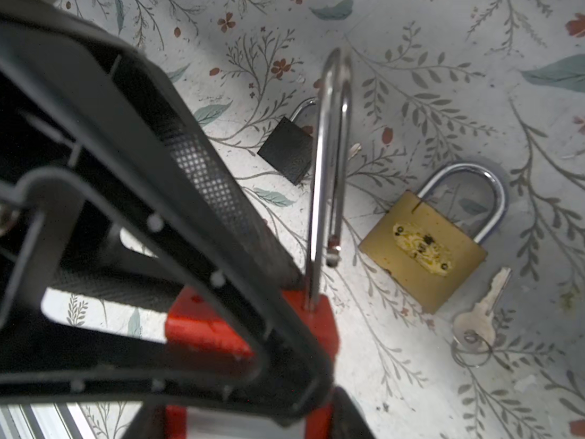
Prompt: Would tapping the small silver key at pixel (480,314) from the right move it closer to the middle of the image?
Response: Yes

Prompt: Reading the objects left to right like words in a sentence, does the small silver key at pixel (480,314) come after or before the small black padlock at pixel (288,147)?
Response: After

